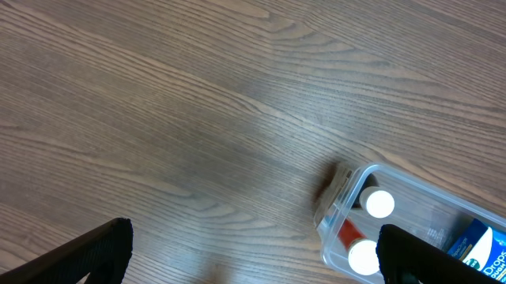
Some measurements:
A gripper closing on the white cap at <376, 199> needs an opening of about 34 millimeters.
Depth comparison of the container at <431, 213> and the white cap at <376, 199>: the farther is the container.
